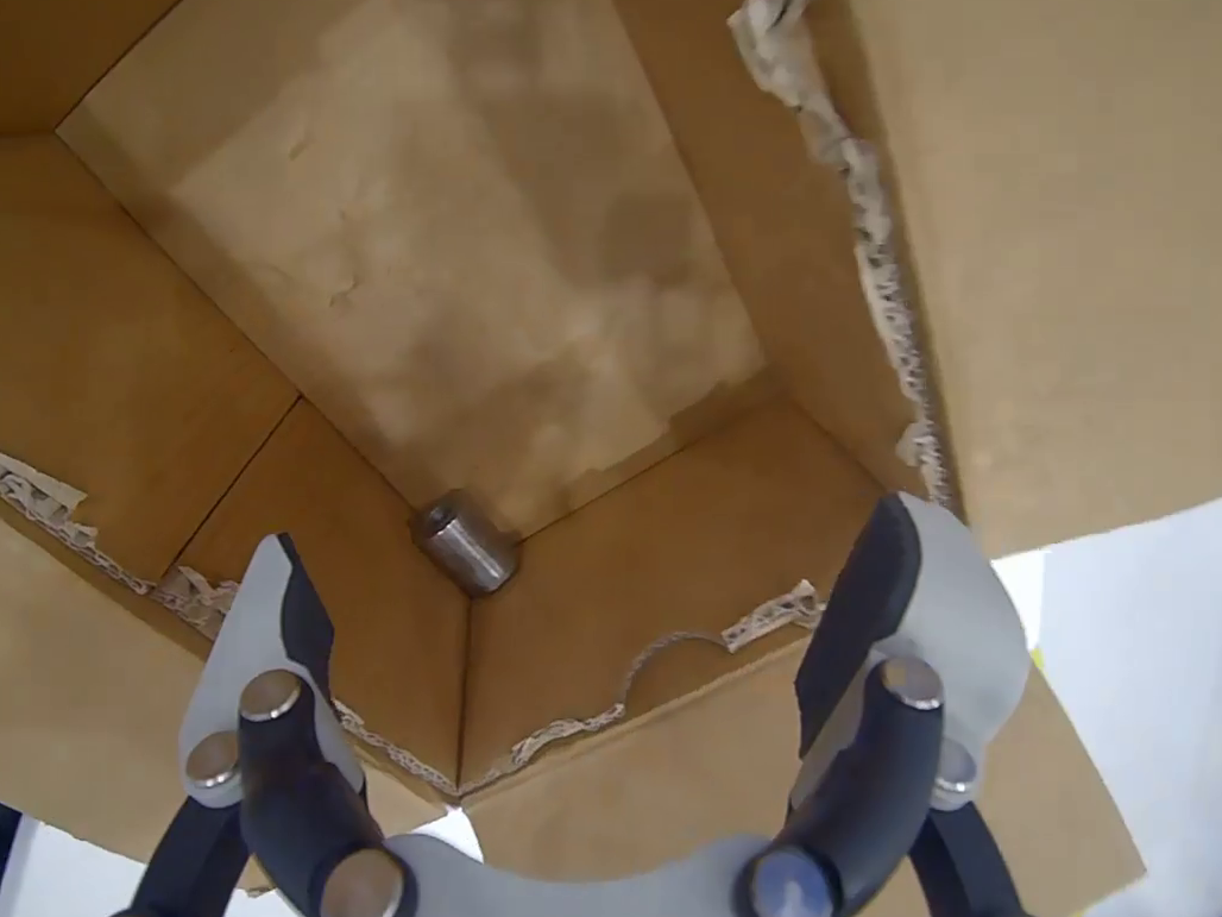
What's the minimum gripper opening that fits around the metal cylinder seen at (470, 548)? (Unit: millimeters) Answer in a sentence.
A gripper closing on the metal cylinder seen at (470, 548) needs an opening of about 38 mm.
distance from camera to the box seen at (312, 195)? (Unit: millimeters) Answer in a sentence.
Seen from the camera, the box seen at (312, 195) lies at a depth of 251 mm.
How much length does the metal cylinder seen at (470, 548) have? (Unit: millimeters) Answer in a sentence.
The maximum extent of the metal cylinder seen at (470, 548) is roughly 61 mm.
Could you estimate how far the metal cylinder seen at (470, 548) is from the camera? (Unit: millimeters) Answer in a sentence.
The distance from the camera to the metal cylinder seen at (470, 548) is 328 mm.
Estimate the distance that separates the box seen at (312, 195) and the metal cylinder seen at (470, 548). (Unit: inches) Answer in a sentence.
From the box seen at (312, 195) to the metal cylinder seen at (470, 548) it is 7.5 in.
